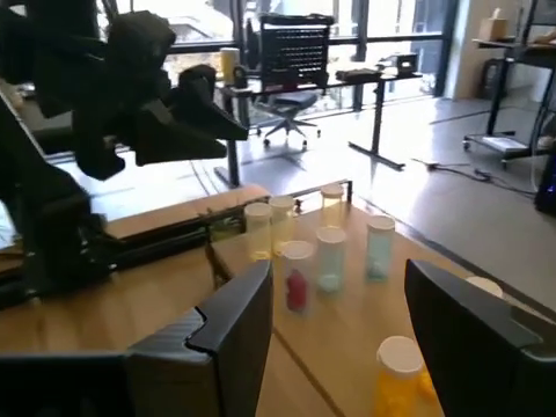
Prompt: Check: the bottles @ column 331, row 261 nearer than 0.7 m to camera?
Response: Yes.

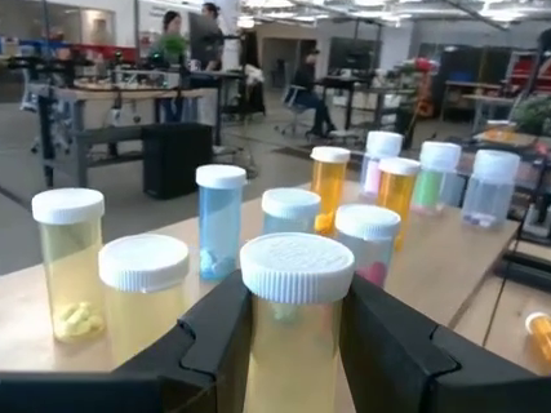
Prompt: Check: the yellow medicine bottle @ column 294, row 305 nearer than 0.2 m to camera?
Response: Yes.

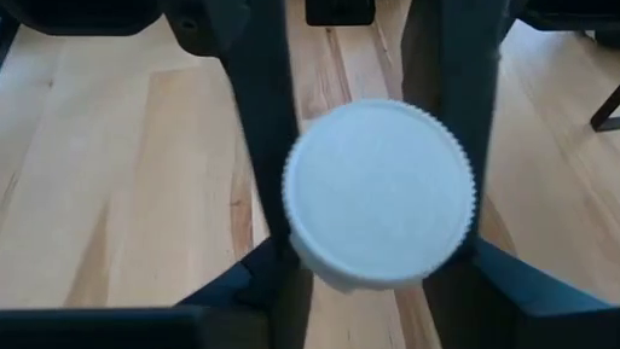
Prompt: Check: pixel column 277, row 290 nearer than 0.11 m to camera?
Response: Yes.

